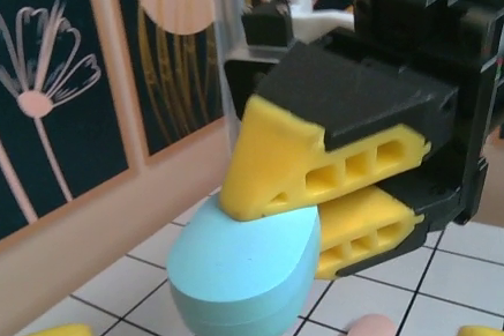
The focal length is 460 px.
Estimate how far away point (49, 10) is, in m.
0.529
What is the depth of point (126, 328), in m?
0.536
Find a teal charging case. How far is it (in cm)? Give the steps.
Pixel: (245, 275)
Endpoints: (166, 266), (312, 283)
Size in the image = sqrt((312 - 166)**2 + (283 - 266)**2) = 147 px
Physical size ~ 4.2 cm
Depth = focal length * physical size / size in the image = 460 * 4.2 / 147 = 13.1 cm
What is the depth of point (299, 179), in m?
0.135
